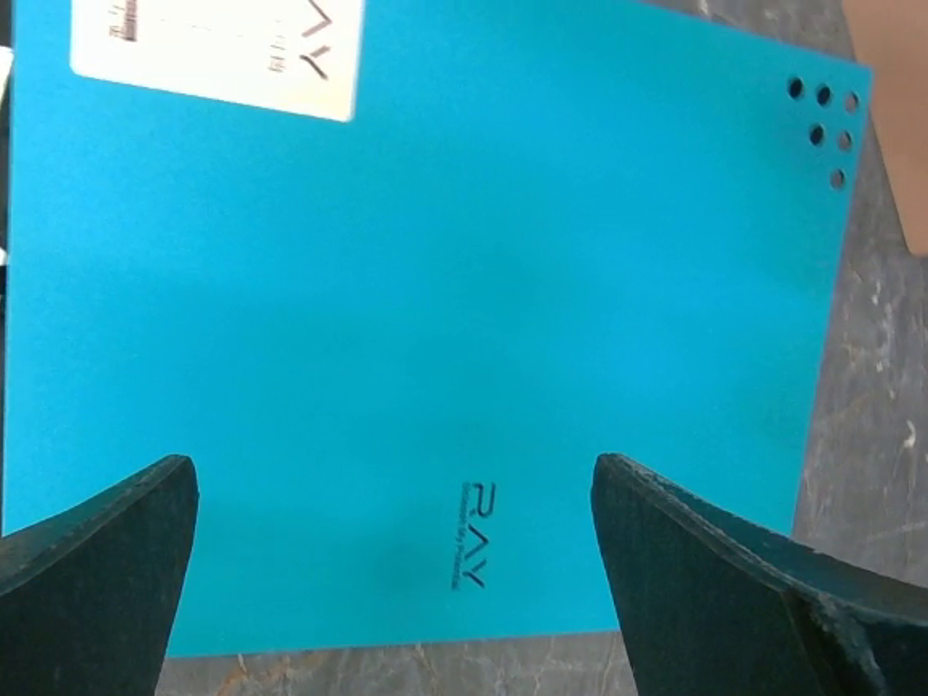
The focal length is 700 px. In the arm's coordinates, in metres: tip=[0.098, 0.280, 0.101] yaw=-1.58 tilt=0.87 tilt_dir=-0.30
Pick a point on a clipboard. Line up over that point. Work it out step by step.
Clipboard: pixel (426, 237)
Where the gripper would land: (311, 424)
Gap right in the picture: about 0.038 m
Gap up in the picture: about 0.062 m
Picture right, in the arm's axes = (cos(yaw), sin(yaw)) = (cos(-1.58), sin(-1.58)) = (-0.009, -1.000)
Picture up, in the arm's axes = (-sin(yaw), cos(yaw)) = (1.000, -0.009)
Move = gap right * picture right + gap up * picture up = 0.038 * (-0.009, -1.000) + 0.062 * (1.000, -0.009) = (0.062, -0.039) m
Target = tip + move = (0.098, 0.280) + (0.062, -0.039) = (0.160, 0.241) m
Distance to move = sqrt(0.062^2 + (-0.039)^2) = 0.073 m
Lined up to begin with (within 0.02 m)? 0.073 >= 0.02, so no
